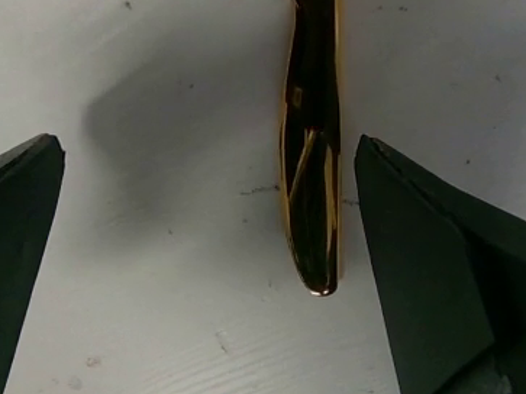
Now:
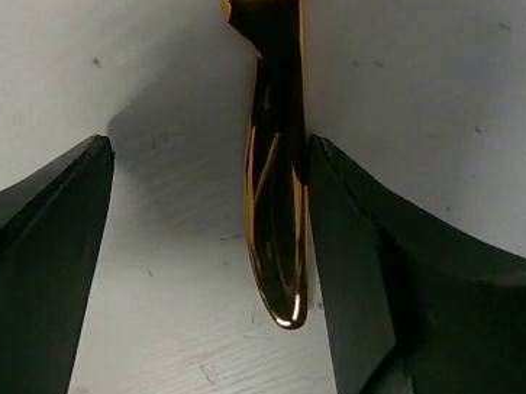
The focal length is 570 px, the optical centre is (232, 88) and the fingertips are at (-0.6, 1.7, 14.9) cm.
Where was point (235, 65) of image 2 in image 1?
[271, 12]
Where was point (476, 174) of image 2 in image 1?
[496, 124]
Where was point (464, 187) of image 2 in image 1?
[485, 138]
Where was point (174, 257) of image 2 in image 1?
[194, 213]
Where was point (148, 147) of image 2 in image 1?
[174, 93]
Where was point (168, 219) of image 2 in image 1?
[190, 172]
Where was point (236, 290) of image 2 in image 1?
[255, 251]
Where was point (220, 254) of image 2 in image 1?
[240, 210]
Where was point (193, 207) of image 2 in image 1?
[215, 160]
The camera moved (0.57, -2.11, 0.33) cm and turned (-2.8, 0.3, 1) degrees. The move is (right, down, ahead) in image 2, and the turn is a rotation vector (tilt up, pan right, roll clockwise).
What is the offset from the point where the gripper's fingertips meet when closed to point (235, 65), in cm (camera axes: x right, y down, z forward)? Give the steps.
In image 1: (271, 12)
Lens distortion: small
Without the rotation = (271, 12) rotated by (2.8, -0.3, -1) degrees = (267, -17)
Shift in y = -17 - 65 = -82 px
Pixels from centre = -17 - 88 = -105 px
Depth = (focal length * move down - pixels from centre * move ahead) / shift = (570 * (-2.11) - (-105) * 0.33) / (-82) = (-1202.7 - (-34.65)) / (-82) = -1168.05 / (-82) = 14.2 cm
Right of the camera = (x - centre x) * depth / focal length = (235 - 232) * 14.2 / 570 = 0.1 cm
Down from the camera = (y - centre y) * depth / focal length = (65 - 88) * 14.2 / 570 = -0.6 cm
Offset = (right, down, depth) - fingertips = (0.1, -0.6, 14.2) - (-0.6, 1.7, 14.9) = (0.7, -2.3, -0.7) cm
Would closing now pinch that exact spot? no
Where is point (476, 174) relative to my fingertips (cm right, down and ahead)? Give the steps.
In image 1: (496, 124)
Lens distortion: small
Without the rotation = (496, 124) rotated by (2.8, -0.3, -1) degrees = (492, 91)
Shift in y = 91 - 174 = -83 px
Pixels from centre = 91 - 88 = 3 px
Depth = (focal length * move down - pixels from centre * move ahead) / shift = (570 * (-2.11) - 3 * 0.33) / (-83) = (-1202.7 - 0.99) / (-83) = -1203.69 / (-83) = 14.5 cm
Right of the camera = (x - centre x) * depth / focal length = (476 - 232) * 14.5 / 570 = 6.2 cm
Down from the camera = (y - centre y) * depth / focal length = (174 - 88) * 14.5 / 570 = 2.2 cm
Offset = (right, down, depth) - fingertips = (6.2, 2.2, 14.5) - (-0.6, 1.7, 14.9) = (6.8, 0.5, -0.4) cm
Would closing now pinch that exact spot? no
